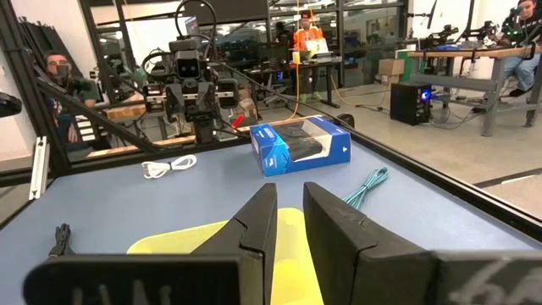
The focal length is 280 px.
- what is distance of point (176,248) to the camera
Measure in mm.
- About 298 millimetres.
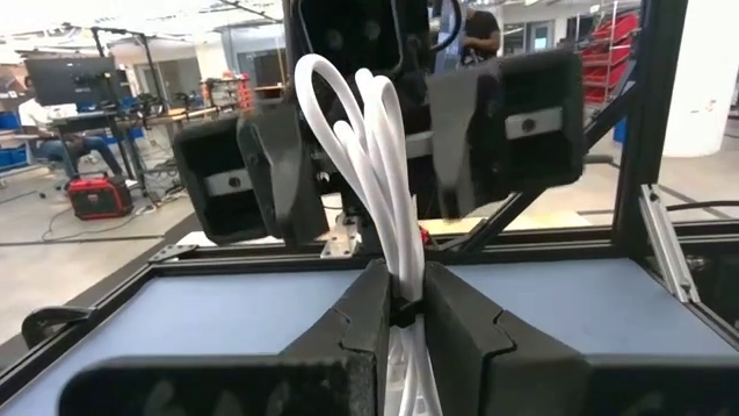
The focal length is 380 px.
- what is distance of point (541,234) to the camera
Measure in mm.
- About 578 millimetres.
